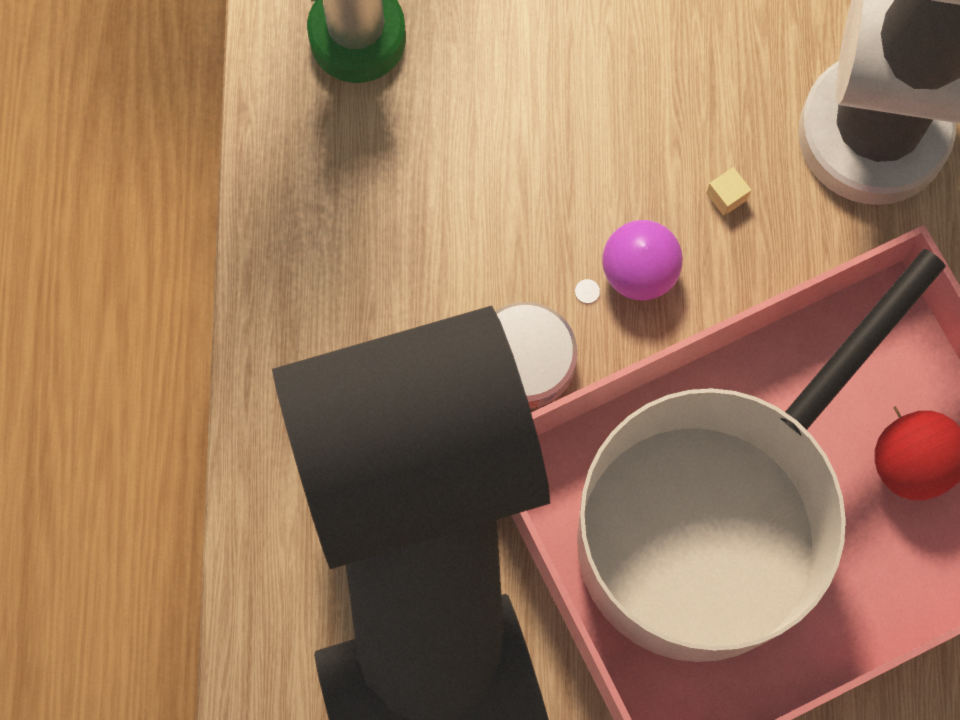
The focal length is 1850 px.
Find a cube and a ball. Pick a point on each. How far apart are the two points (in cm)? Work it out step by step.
Cube: pixel (728, 191), depth ≈ 156.2 cm
Ball: pixel (642, 260), depth ≈ 150.5 cm
Gap across the image ≈ 9.9 cm
Depth gap = 156.2 - 150.5 = 5.7 cm
Straight-line distance = √(gap across the image² + depth gap²) = √(9.9² + 5.7²) = 11.4 cm
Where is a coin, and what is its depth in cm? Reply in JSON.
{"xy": [587, 291], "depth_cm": 156.4}
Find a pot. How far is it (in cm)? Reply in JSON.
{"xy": [724, 506], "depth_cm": 151.1}
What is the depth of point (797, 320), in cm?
155.6
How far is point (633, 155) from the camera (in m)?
1.598
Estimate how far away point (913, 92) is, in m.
1.403
